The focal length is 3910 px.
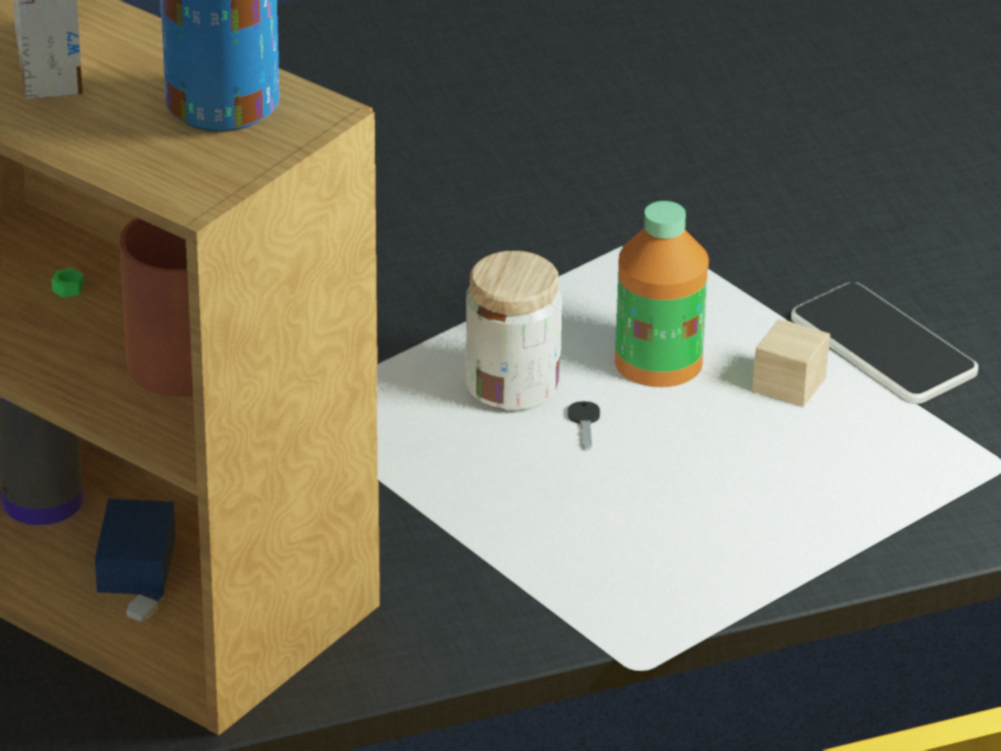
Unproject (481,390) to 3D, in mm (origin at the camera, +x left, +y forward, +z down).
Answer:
(14, 2940, 11)

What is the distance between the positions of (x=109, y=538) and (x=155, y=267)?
0.921 ft

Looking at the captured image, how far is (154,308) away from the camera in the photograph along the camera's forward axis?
2.566 metres

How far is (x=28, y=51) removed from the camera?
2505 millimetres

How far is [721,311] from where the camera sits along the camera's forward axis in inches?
120.20

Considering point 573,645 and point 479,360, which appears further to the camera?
point 479,360

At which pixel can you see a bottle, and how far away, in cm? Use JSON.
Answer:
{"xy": [661, 301], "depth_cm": 292.4}

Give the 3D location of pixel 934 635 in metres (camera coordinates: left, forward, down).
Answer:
(-0.427, 3.857, 0.256)

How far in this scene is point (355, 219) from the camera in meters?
2.547

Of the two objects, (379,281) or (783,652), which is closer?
(379,281)

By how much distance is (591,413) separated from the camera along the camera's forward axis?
2.939 m

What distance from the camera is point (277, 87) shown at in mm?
2506

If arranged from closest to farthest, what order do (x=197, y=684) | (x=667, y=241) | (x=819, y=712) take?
(x=197, y=684)
(x=667, y=241)
(x=819, y=712)

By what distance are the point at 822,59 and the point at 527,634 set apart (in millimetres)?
808

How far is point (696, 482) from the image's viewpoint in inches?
113.30

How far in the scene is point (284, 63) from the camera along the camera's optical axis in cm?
334.2

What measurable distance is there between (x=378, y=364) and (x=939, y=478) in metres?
0.439

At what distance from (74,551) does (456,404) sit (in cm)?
33.1
